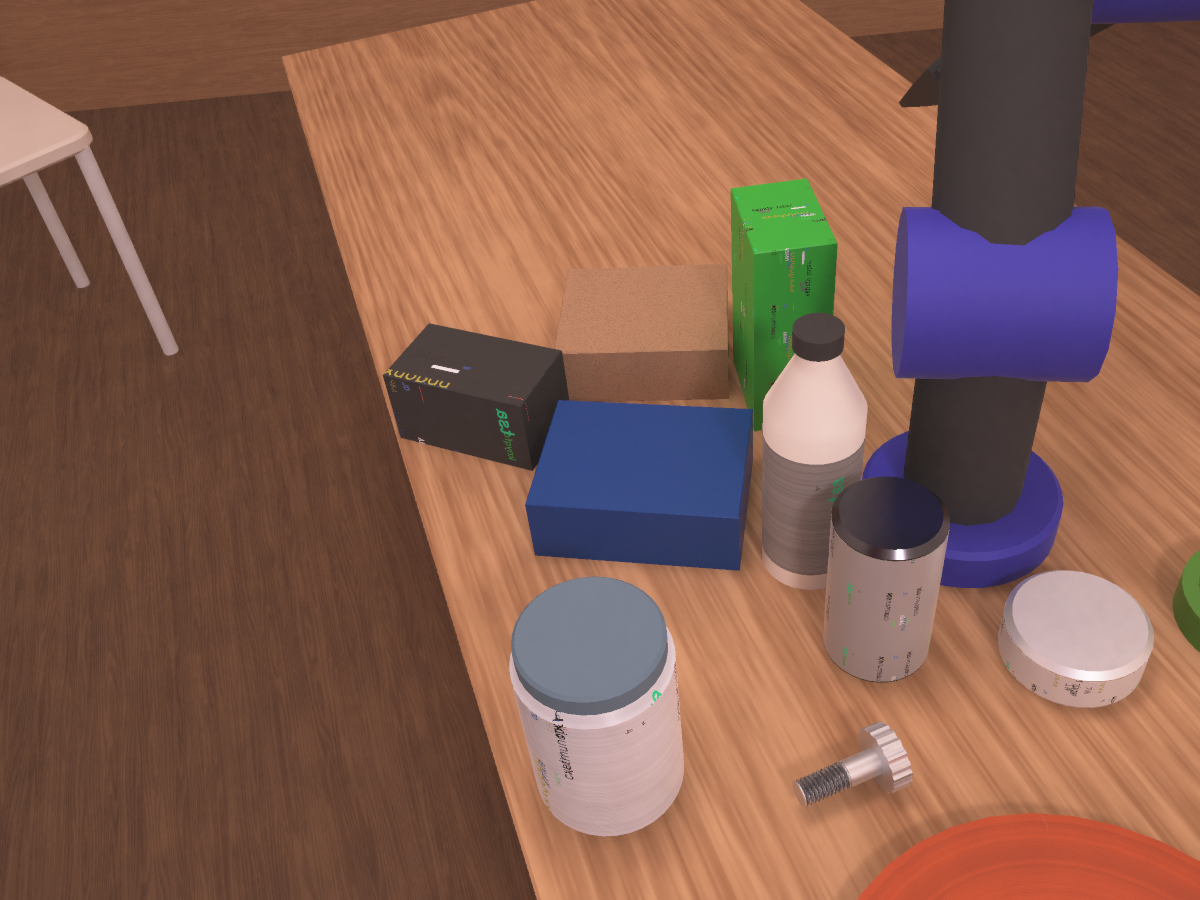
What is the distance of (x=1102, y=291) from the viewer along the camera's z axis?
600 mm

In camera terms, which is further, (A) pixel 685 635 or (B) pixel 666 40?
(B) pixel 666 40

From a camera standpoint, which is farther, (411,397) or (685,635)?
(411,397)

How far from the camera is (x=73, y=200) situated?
2661 mm

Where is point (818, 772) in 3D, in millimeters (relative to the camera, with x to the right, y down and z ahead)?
(123, 182, 627)

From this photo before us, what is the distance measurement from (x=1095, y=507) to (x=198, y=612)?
1305 millimetres

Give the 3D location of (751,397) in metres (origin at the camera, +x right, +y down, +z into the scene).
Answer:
(0.118, -0.041, 0.863)

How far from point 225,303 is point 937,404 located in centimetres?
187.7

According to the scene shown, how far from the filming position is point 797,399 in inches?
25.91

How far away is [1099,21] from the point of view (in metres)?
0.816

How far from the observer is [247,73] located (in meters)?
2.979

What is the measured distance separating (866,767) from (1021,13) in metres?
0.415

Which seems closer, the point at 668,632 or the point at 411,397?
the point at 668,632

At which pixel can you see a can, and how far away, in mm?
(1075, 638), 662 mm

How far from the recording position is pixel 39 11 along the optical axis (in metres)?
2.862

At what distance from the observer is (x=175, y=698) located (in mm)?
1545

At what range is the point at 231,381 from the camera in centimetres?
207.2

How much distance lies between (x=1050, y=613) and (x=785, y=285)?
28.0 cm
